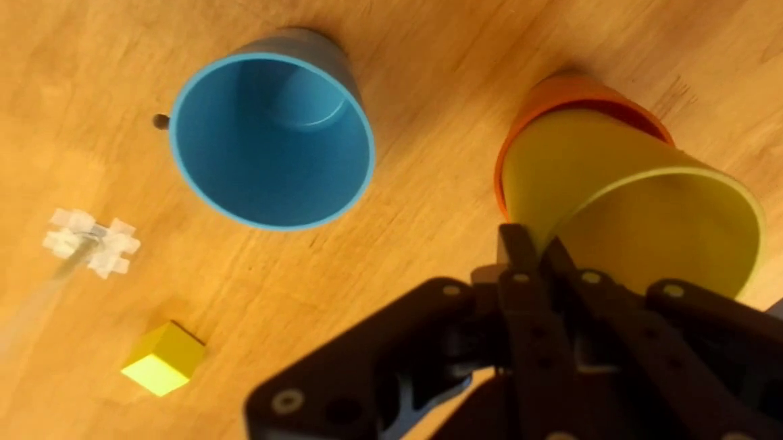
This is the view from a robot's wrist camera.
Teleop here, how wide is the yellow cube at (166, 356) so I can set the jaws in mm?
42
Tell which is farther away: the yellow cup at (652, 219) or the yellow cube at (166, 356).
yellow cube
What distance is the blue cup at (268, 128) from the camera at in mm?
265
